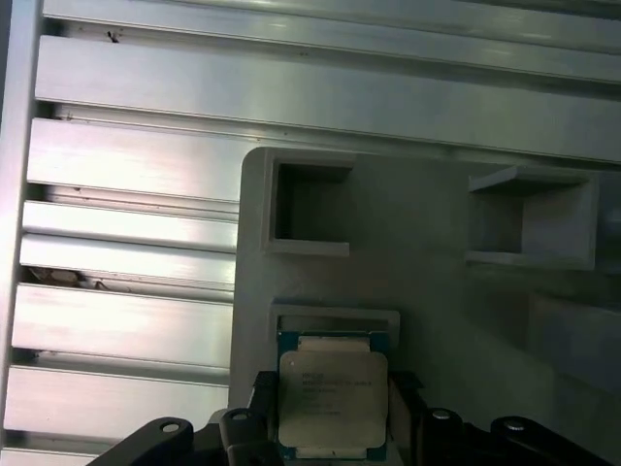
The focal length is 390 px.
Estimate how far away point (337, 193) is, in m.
0.179
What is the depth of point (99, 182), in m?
0.183
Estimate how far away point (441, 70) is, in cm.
18.8
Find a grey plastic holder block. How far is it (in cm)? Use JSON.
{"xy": [294, 228], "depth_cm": 17.9}
